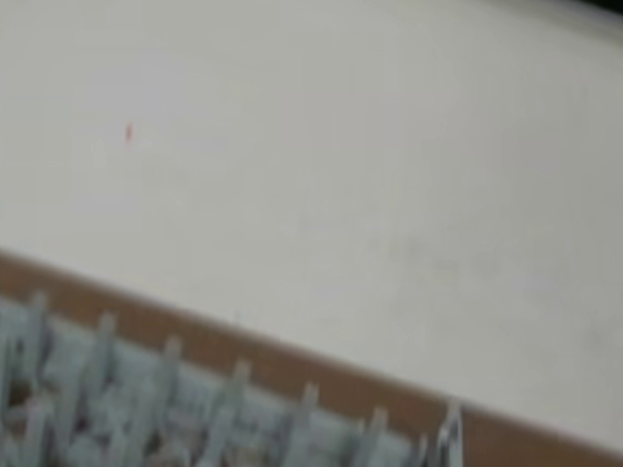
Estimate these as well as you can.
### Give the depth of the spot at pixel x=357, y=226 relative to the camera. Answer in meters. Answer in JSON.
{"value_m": 0.649}

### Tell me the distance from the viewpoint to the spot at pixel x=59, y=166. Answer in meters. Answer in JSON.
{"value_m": 0.659}

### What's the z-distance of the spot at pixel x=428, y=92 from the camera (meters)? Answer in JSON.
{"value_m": 0.596}

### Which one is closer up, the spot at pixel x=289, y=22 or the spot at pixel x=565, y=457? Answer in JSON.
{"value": "spot at pixel x=289, y=22"}

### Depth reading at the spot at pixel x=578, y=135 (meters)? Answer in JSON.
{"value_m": 0.596}

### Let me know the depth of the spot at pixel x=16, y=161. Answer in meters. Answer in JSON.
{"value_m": 0.662}

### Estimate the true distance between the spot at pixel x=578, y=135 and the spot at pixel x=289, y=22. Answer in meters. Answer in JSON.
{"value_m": 0.255}

